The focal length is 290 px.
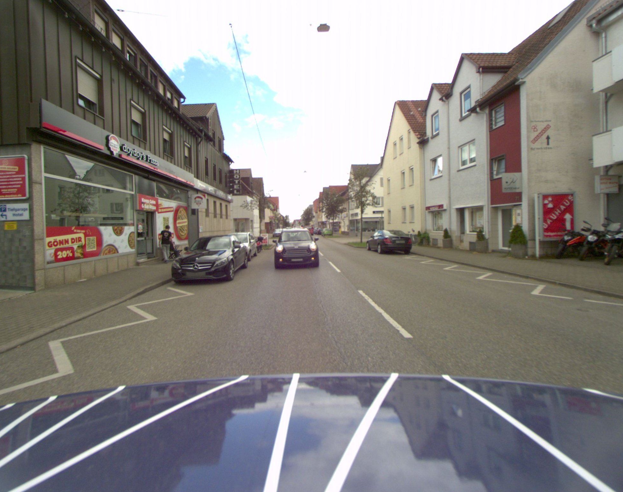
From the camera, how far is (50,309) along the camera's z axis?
6.12 meters

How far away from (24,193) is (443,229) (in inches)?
801

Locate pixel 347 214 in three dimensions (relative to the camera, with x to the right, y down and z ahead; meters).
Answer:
(6.18, -5.56, 51.37)

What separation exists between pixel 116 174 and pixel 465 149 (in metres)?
17.7

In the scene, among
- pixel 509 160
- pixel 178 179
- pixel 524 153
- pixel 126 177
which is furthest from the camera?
pixel 178 179

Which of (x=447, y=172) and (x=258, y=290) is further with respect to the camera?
(x=447, y=172)

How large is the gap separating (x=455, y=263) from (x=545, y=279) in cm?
409

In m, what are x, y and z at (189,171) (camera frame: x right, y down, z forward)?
(-7.50, -4.58, 17.12)

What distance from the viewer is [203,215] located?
19.9 m

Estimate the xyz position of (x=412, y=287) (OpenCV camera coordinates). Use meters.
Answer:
(2.78, 1.13, 8.37)

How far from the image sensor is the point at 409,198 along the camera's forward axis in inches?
929

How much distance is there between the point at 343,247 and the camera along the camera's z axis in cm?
2384

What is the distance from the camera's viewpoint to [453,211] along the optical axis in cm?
1784

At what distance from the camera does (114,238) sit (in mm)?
10039

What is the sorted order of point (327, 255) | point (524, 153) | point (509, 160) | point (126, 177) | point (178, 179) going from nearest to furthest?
point (126, 177), point (524, 153), point (509, 160), point (178, 179), point (327, 255)

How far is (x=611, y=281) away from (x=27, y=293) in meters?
15.0

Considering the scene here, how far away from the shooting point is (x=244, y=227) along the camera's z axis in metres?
45.9

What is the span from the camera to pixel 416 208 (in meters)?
22.3

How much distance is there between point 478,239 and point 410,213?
29.9 ft

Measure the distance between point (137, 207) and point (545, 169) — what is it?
16460 millimetres

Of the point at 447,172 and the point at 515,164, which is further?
the point at 447,172

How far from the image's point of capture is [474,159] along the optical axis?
16.1 m

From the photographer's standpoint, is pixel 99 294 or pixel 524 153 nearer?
pixel 99 294
